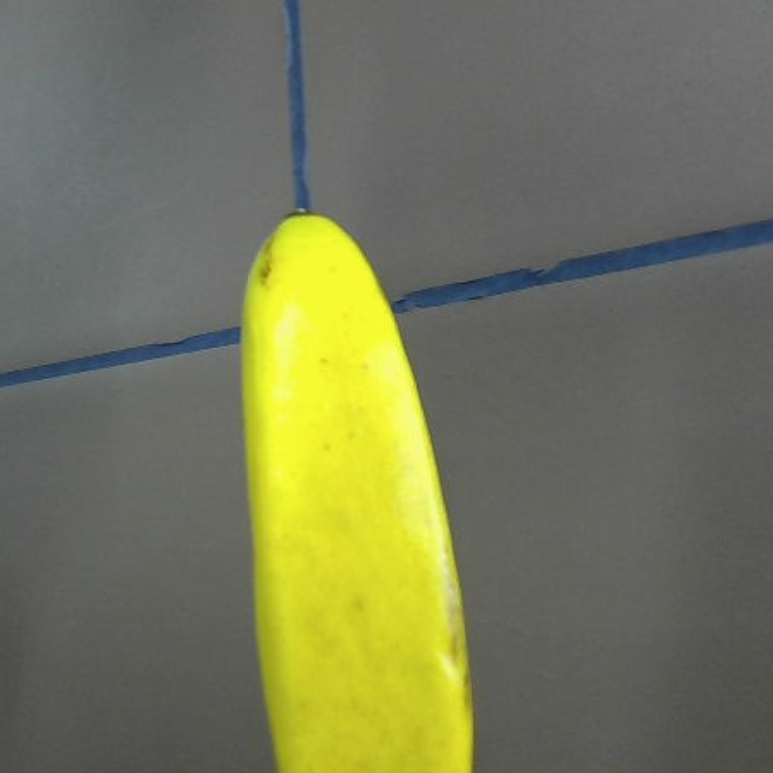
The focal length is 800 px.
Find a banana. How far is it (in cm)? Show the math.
Pixel: (362, 649)
Endpoints: (253, 533), (444, 512)
Size in the image = sqrt((444 - 253)^2 + (533 - 512)^2) = 192 px
Actual size: about 3.3 cm
Depth = focal length * actual size / size in the image = 800 * 3.3 / 192 = 13.8 cm
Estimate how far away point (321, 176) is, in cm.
45.6
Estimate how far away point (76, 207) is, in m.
0.560
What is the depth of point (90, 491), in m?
0.519
